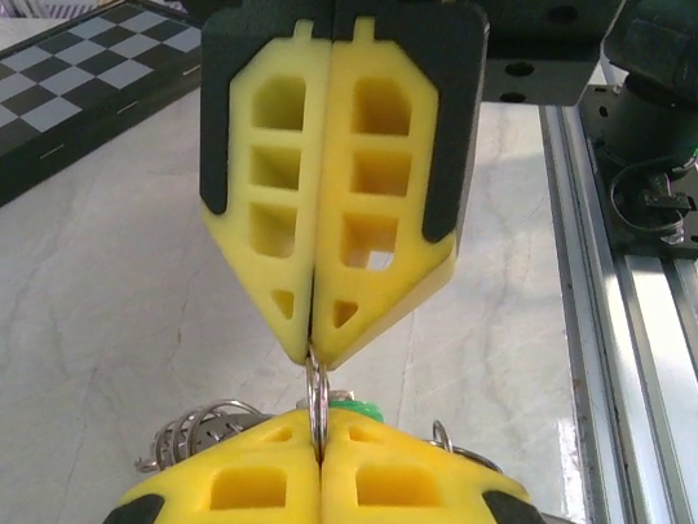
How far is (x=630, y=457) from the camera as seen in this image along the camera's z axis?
10.51 inches

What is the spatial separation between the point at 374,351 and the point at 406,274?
222 millimetres

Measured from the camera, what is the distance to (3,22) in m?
0.655

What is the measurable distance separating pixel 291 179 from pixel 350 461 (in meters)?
0.055

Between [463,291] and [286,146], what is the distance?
0.854 ft

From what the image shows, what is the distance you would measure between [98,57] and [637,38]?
1.521 feet

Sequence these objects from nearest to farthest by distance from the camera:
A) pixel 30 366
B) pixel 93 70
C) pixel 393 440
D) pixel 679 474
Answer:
pixel 393 440 < pixel 679 474 < pixel 30 366 < pixel 93 70

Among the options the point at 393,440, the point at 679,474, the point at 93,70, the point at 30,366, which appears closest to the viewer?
the point at 393,440

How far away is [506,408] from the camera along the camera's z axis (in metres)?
0.284

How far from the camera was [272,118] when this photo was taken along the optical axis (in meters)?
0.098

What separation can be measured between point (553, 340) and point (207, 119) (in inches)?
10.69

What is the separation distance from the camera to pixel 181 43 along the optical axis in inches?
19.51

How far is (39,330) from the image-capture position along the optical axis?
0.324m

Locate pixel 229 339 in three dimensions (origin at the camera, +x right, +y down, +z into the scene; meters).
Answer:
(-0.075, 0.049, 0.317)

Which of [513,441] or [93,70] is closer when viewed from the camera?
[513,441]

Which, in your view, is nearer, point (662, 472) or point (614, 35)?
point (662, 472)

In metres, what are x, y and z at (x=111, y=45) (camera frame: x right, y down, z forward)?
(-0.245, -0.223, 0.500)

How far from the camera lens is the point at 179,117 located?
0.479 metres

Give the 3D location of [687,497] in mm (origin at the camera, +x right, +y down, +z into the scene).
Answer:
(160, 112, 253)

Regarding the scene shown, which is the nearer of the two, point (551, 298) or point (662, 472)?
point (662, 472)

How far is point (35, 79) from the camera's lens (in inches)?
18.18

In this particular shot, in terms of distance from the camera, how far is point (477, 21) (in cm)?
8.2
